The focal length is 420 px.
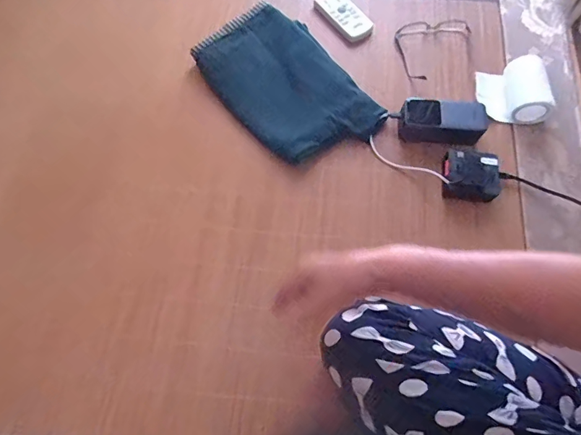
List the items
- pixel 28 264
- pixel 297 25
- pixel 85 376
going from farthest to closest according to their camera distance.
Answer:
pixel 297 25, pixel 28 264, pixel 85 376

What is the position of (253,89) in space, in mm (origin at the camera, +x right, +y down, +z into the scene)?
(-66, -228, 733)

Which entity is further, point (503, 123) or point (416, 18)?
point (416, 18)

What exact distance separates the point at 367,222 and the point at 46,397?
0.52 metres

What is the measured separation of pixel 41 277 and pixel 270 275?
0.36 m

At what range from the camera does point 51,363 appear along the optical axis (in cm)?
59.2

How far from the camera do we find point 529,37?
30.36 inches

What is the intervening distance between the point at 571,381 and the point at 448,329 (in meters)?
0.14

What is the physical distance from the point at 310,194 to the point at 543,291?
0.37 metres

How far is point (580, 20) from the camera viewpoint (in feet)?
3.98

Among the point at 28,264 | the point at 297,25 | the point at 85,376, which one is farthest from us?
the point at 297,25

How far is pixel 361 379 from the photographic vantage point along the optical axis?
1.543 ft

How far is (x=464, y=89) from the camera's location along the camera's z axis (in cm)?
72.5

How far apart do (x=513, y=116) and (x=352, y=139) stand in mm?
269

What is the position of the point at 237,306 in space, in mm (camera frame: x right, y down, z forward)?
(-77, 129, 606)

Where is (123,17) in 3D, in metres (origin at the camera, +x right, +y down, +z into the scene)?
(-0.335, -0.402, 0.819)

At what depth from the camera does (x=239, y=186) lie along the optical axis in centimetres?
67.7

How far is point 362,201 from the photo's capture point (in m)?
0.67

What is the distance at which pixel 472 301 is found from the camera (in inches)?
15.55

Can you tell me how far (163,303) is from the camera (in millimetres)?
610

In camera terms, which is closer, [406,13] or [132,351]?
[132,351]

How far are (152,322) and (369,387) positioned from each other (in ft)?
1.04
